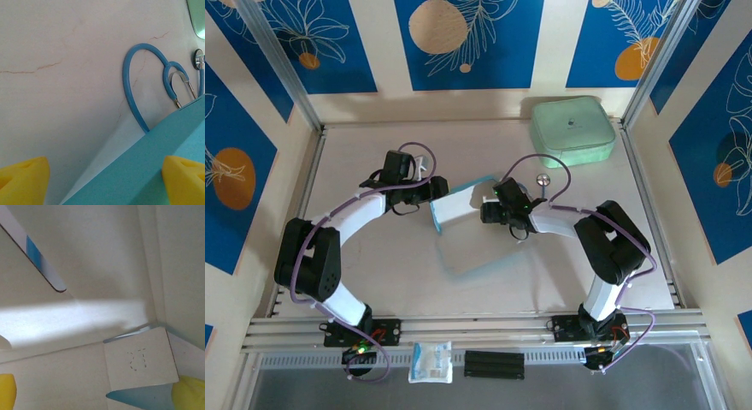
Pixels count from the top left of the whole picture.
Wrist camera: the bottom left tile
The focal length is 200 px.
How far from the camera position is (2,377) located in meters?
0.082

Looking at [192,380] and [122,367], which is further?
[122,367]

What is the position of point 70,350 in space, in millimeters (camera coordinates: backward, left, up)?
(-115, 19, -25)

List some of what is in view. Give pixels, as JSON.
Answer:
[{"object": "paper box", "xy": [83, 319]}]

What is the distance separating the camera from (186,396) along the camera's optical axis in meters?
0.083

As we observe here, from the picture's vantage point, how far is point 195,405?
2.99 inches

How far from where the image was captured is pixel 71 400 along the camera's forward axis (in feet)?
0.369

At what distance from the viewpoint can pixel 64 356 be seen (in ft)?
0.379

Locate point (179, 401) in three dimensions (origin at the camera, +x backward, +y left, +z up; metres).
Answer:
(-0.088, -0.034, -0.042)

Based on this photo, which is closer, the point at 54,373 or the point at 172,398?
the point at 172,398

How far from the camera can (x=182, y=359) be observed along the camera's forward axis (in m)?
0.104

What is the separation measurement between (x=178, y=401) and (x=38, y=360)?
0.080m

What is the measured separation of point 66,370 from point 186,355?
0.067 m

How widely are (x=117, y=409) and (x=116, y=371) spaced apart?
21mm

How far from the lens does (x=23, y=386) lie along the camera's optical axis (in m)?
0.119

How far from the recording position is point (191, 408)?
0.258 ft

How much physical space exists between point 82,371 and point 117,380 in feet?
0.070
